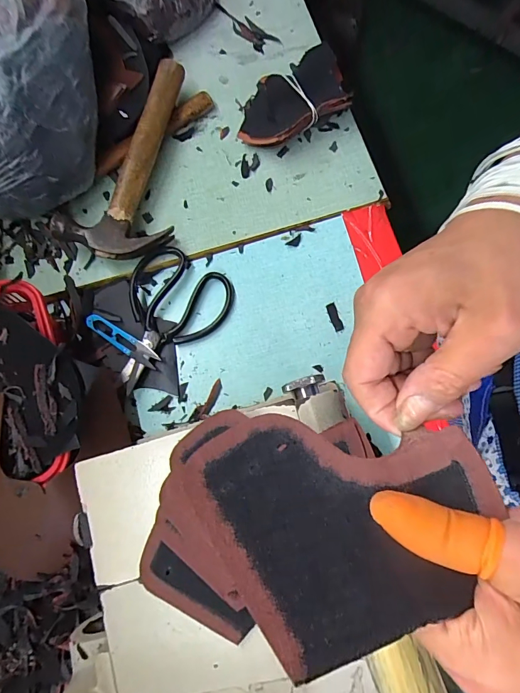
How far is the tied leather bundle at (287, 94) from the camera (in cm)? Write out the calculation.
Edge pixels: (237, 134), (342, 76)
True span parallel to the image plane ≈ 15.1 cm
Apparent span = √((342 - 237)² + (134 - 76)²) = 120 px
Focal length ≈ 390 px
Distance = focal length × true span / apparent span = 390 × 15.1 / 120 = 49.1 cm
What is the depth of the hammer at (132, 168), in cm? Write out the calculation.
Edge pixels: (184, 68), (65, 240)
True span parallel to the image plane ≈ 25.3 cm
Apparent span = √((184 - 65)² + (240 - 68)²) = 209 px
Distance = focal length × true span / apparent span = 390 × 25.3 / 209 = 47.2 cm
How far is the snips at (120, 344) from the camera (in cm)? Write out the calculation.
Edge pixels: (86, 318), (155, 362)
True span parallel to the image plane ≈ 9.6 cm
Apparent span = √((155 - 86)² + (362 - 318)²) = 82 px
Distance = focal length × true span / apparent span = 390 × 9.6 / 82 = 45.7 cm
